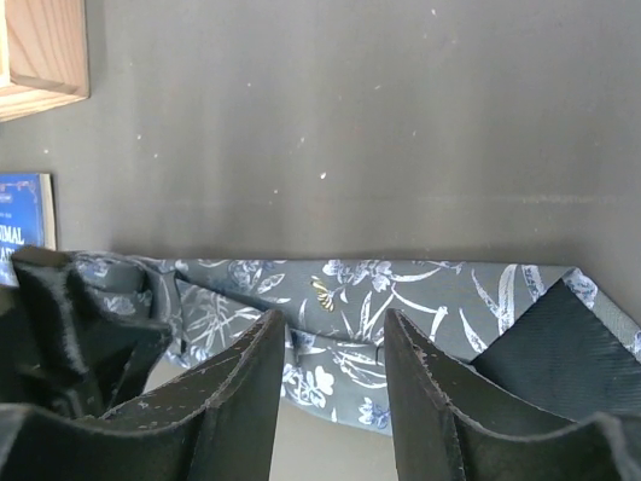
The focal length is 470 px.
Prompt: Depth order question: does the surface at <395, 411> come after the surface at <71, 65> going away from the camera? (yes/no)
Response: no

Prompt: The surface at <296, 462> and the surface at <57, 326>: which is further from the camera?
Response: My answer is the surface at <296, 462>.

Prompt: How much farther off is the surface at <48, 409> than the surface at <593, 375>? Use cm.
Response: 3.9 cm behind.

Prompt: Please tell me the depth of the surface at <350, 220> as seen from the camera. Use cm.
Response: 20.8 cm from the camera.

